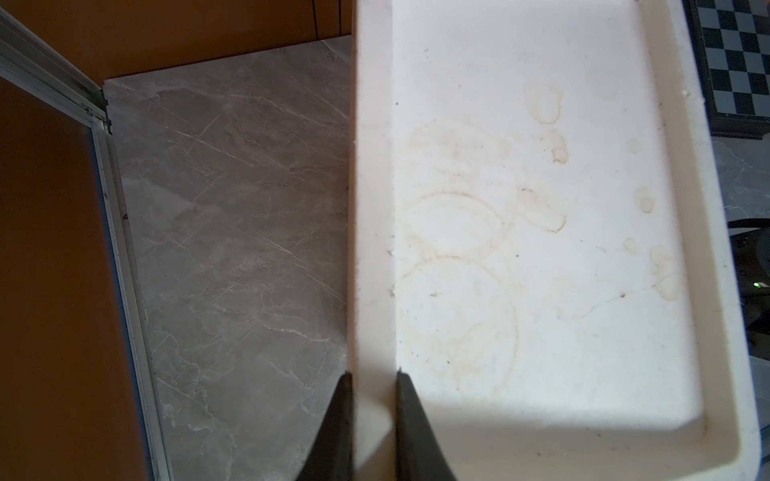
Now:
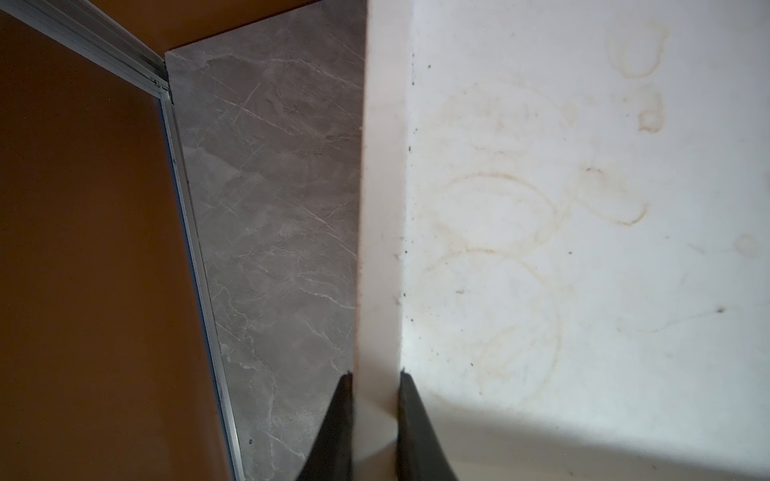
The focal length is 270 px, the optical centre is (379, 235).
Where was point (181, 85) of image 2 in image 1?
[124, 114]
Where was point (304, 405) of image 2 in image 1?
[271, 463]
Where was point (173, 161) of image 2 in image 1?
[106, 195]
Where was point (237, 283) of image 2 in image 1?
[186, 327]
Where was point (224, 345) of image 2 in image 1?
[167, 406]
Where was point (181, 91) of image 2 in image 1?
[123, 120]
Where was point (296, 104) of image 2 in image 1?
[258, 138]
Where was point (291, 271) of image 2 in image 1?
[253, 307]
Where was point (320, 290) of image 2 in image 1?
[287, 324]
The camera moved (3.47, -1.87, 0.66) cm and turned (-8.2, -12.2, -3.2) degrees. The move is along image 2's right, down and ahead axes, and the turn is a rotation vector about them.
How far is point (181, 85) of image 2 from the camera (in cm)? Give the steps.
Match in image 1: (124, 114)
Lens distortion: small, but non-square pixels can throw off triangulation
Depth: about 38.4 cm
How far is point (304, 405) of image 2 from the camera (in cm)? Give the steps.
Match in image 1: (271, 463)
Lens distortion: small, but non-square pixels can throw off triangulation
Depth: about 37.0 cm
